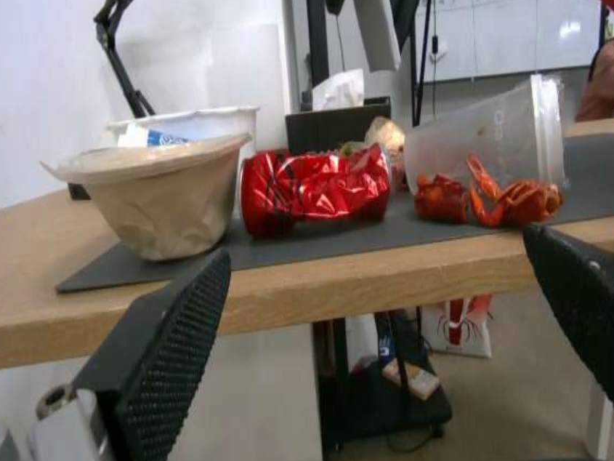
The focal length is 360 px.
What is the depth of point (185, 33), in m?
0.81
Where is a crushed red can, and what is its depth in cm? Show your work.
Pixel: (287, 190)
Edge pixels: (241, 195), (389, 185)
Span in the image = sqrt((389 - 241)**2 + (195 - 185)**2) = 148 px
Physical span ~ 12.9 cm
Depth = focal length * physical span / span in the image = 360 * 12.9 / 148 = 31.4 cm
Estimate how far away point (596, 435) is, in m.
1.04
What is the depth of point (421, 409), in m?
1.17
